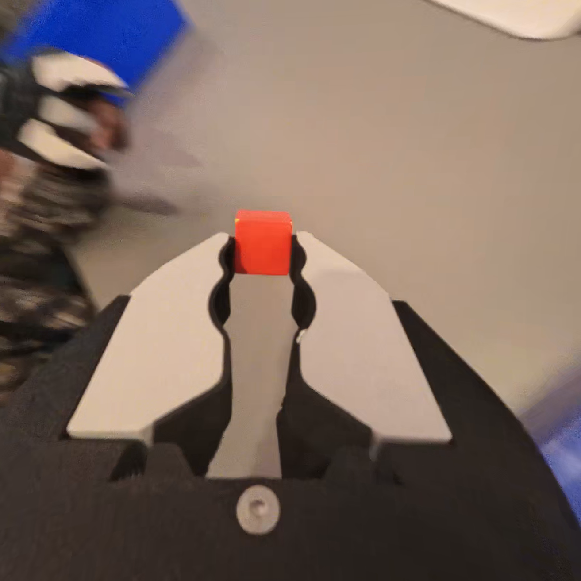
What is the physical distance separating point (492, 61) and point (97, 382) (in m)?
0.447

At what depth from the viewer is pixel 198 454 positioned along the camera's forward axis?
379 mm

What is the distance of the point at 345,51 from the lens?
41.9cm

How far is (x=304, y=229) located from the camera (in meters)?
0.396

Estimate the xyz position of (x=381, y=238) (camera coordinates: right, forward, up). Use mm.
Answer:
(89, 364, 55)

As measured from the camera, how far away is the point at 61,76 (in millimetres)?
286

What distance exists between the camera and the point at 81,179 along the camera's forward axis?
422 mm

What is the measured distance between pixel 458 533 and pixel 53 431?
0.212 ft

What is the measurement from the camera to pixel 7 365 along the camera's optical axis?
16.04 inches

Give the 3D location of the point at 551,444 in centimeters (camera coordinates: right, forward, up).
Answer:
(19.1, 29.3, -11.2)

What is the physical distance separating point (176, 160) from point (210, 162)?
61 mm

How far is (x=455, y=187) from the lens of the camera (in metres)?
0.347

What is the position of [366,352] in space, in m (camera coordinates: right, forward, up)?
(0.016, 0.082, -0.013)

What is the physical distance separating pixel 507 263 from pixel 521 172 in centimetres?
8.5

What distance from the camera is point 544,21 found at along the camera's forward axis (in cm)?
34.0

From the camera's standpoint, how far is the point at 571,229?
1.018ft
